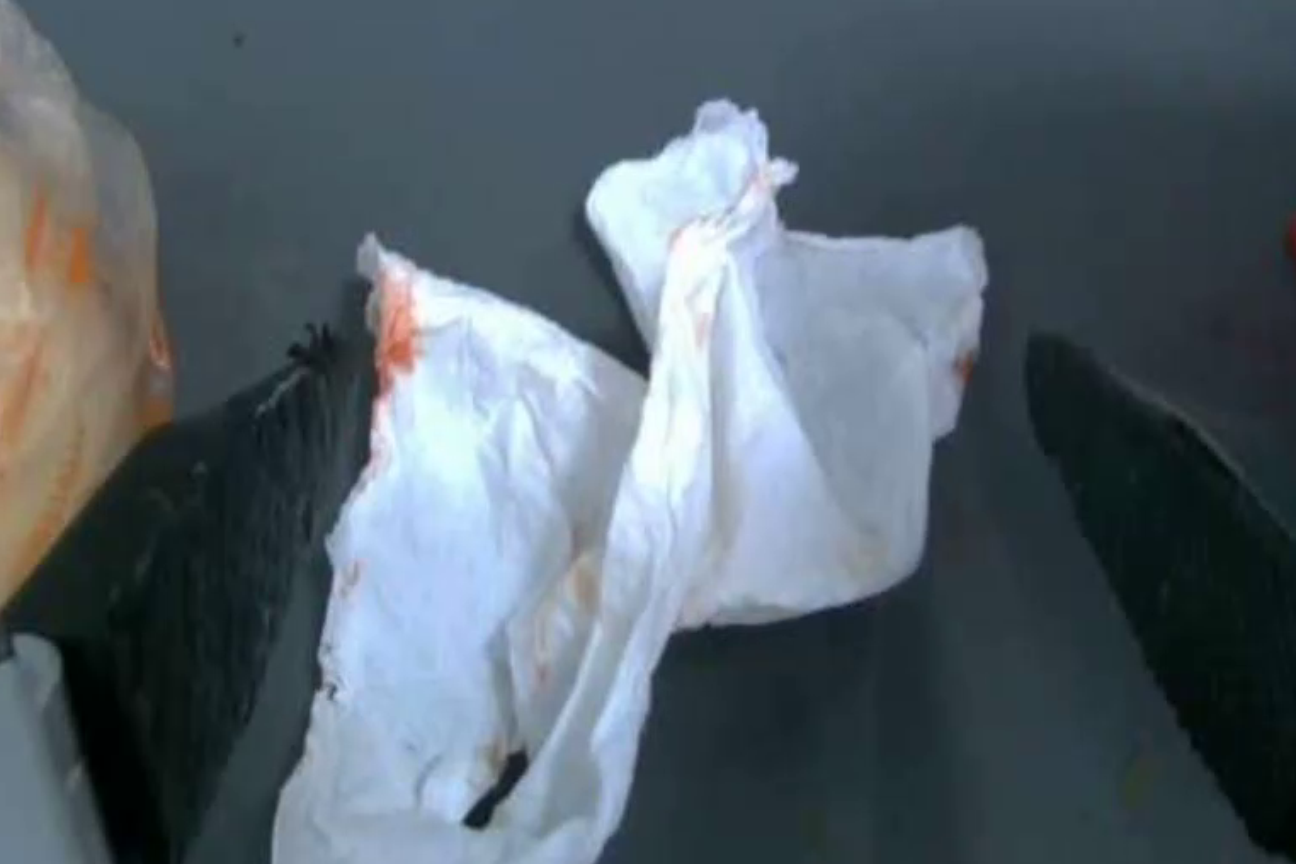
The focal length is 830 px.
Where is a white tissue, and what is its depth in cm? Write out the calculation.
Position in the image: (553, 511)
Opposite edges: (349, 499), (896, 581)
Size in pixels = sqrt((896 - 349)^2 + (581 - 499)^2) = 553 px
Actual size: about 9.0 cm
Depth = focal length * actual size / size in pixels = 830 * 9.0 / 553 = 13.5 cm
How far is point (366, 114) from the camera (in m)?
0.181
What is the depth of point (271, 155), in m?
0.170
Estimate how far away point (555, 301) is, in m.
0.164
